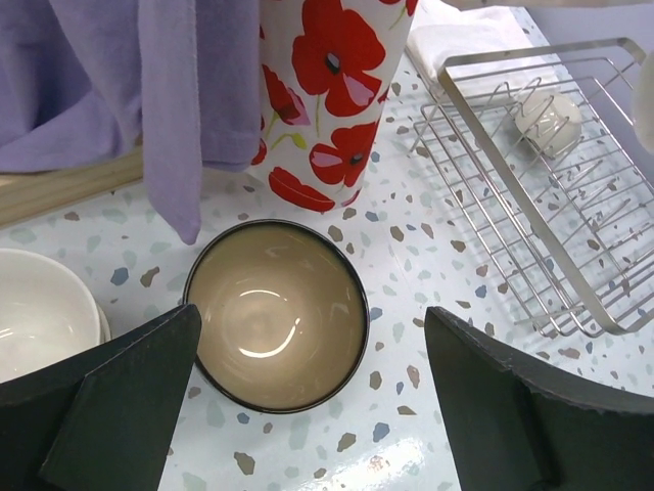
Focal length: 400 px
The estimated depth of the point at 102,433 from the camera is 8.4cm.
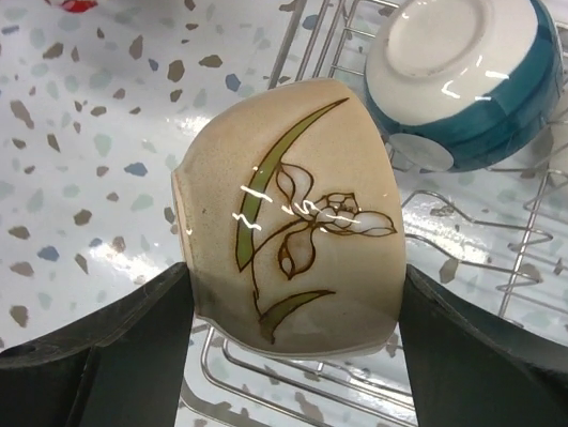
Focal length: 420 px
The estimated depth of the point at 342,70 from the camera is 33.9cm.
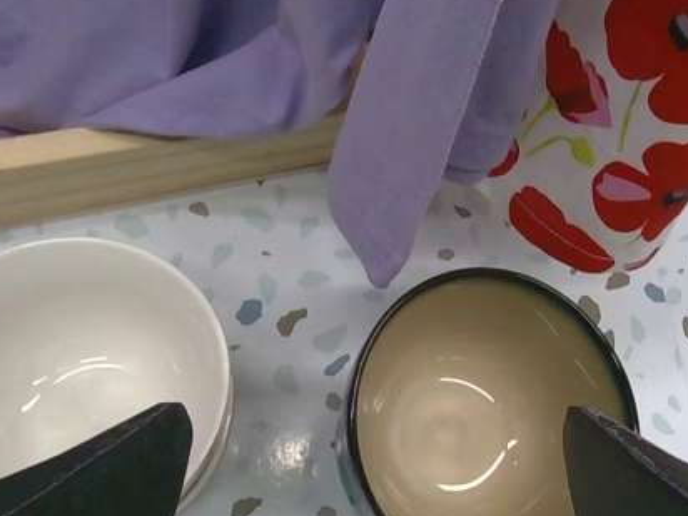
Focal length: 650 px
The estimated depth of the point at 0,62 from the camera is 35.8cm.
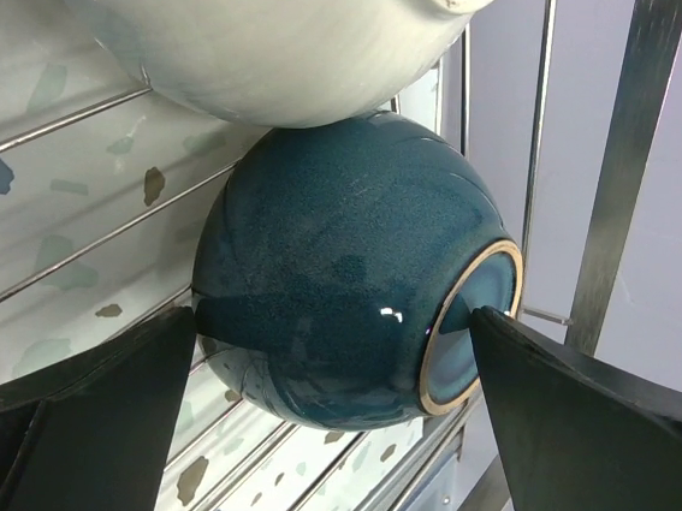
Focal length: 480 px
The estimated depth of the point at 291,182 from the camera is 12.6cm.
